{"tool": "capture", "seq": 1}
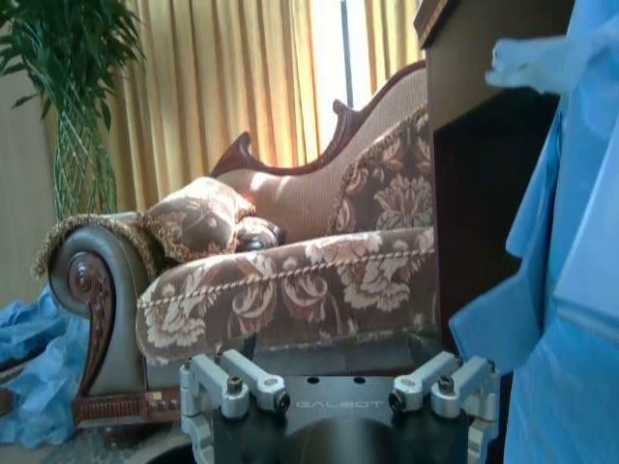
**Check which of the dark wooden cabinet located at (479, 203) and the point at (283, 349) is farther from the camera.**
The point at (283, 349).

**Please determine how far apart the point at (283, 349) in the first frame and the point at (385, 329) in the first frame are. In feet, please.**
1.0 feet.

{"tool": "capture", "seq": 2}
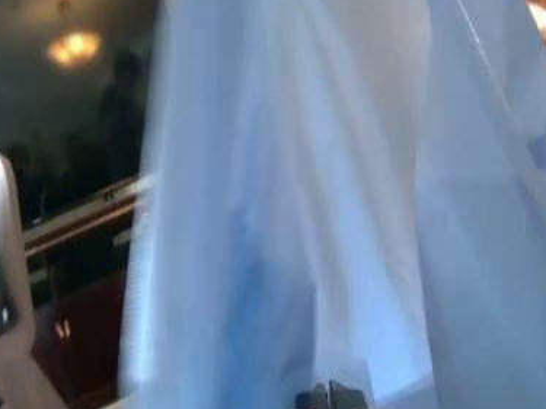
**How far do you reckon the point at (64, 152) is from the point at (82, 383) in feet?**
2.9 feet.

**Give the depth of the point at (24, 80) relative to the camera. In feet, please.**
7.9 feet.

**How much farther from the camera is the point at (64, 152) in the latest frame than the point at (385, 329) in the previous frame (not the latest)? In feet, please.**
5.2 feet.

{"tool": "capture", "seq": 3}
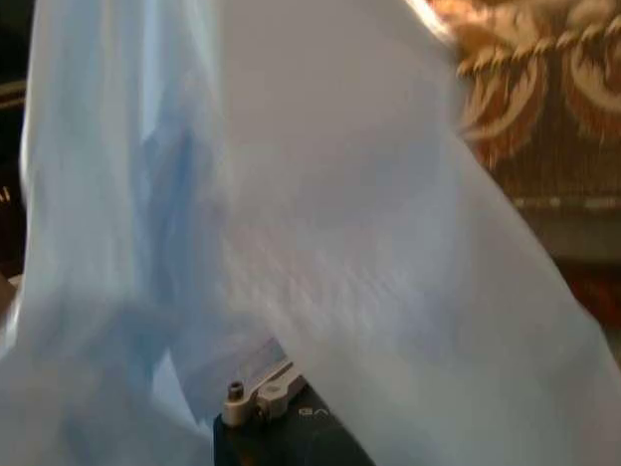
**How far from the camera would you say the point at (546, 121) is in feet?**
1.4 feet.

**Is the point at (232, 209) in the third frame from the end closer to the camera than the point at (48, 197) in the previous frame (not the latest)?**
Yes.

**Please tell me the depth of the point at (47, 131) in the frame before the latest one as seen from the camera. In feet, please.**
8.0 feet.

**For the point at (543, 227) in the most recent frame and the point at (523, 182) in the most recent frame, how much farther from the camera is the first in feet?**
0.3 feet.

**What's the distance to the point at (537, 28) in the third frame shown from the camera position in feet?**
1.4 feet.

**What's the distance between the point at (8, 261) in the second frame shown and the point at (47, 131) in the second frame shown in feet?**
3.4 feet.

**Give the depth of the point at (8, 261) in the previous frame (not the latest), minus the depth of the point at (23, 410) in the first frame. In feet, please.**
1.3 feet.

